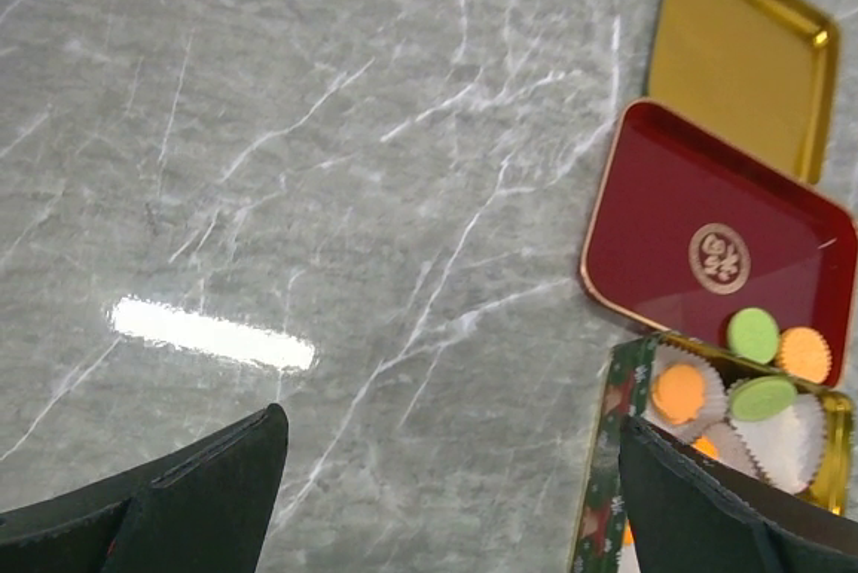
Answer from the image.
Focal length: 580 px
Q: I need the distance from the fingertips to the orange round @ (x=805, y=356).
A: 396 mm.
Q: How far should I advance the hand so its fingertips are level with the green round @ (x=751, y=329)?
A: 215 mm.
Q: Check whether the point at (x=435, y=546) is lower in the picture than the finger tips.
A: Yes.
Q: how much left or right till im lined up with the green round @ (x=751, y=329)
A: 213 mm to the right.
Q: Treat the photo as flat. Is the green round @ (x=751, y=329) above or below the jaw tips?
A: Above.
